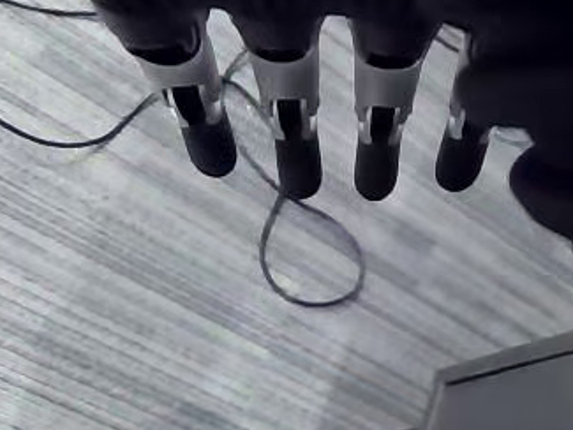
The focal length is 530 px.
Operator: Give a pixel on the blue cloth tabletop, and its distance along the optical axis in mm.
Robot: no blue cloth tabletop visible
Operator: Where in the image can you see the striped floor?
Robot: (36, 300)
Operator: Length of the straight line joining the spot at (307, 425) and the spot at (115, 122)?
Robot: 408 mm
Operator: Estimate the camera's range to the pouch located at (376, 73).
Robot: no pouch in view
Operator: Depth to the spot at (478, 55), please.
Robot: 57 mm
